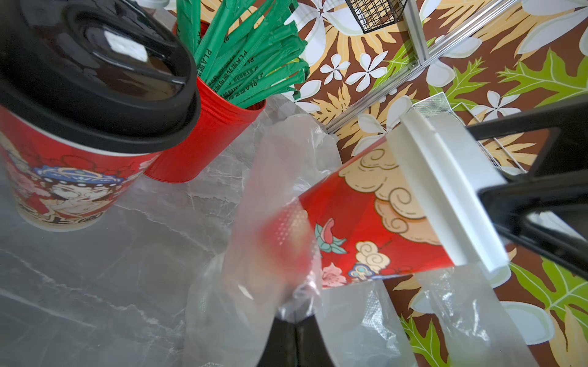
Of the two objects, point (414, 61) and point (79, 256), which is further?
point (414, 61)

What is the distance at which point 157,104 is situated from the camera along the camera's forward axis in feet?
0.32

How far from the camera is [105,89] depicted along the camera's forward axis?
82 millimetres

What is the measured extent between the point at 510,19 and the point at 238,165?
83.8 cm

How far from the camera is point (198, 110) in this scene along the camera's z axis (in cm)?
13.2

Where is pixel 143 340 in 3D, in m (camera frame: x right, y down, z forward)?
(-0.140, 0.140, 0.194)

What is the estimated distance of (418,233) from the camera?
0.10 metres

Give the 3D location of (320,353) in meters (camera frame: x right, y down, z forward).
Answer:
(0.008, 0.047, 0.060)

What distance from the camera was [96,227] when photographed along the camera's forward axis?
20.2 centimetres

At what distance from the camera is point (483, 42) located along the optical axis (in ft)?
2.00

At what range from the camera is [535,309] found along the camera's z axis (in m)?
0.45

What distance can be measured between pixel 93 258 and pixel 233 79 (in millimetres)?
221

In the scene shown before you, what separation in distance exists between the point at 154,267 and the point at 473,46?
0.93 meters

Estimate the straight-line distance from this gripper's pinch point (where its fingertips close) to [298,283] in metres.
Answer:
0.02

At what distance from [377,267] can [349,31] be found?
633mm

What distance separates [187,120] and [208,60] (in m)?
0.12

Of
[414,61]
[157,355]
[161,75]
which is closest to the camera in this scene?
[161,75]

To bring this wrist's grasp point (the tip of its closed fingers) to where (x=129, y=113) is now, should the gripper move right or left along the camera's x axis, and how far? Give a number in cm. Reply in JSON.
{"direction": "left", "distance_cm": 7.1}

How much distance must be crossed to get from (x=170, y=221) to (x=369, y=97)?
778 mm

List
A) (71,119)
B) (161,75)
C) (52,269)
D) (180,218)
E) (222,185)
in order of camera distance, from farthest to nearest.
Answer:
(222,185) > (180,218) > (52,269) > (161,75) > (71,119)

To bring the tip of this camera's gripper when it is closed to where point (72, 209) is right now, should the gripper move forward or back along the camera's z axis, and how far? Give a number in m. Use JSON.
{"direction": "forward", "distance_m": 0.053}

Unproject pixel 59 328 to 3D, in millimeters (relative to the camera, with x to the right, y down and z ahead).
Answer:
(-183, 108, 161)

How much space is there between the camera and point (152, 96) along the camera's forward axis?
99 millimetres

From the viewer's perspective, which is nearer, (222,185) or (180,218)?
(180,218)

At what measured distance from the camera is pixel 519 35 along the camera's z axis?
55.7cm

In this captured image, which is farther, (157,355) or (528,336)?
(528,336)

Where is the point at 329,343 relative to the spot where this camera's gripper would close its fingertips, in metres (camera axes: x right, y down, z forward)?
(0.058, 0.193, 0.234)
